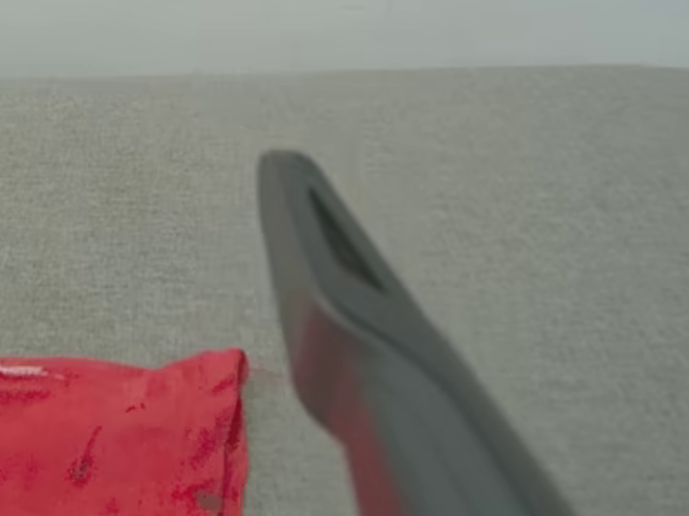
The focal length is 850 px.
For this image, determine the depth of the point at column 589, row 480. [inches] Roughly 11.5 inches
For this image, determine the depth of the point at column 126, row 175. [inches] Roughly 15.1 inches
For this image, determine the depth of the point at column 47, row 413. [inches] Roughly 10.5 inches
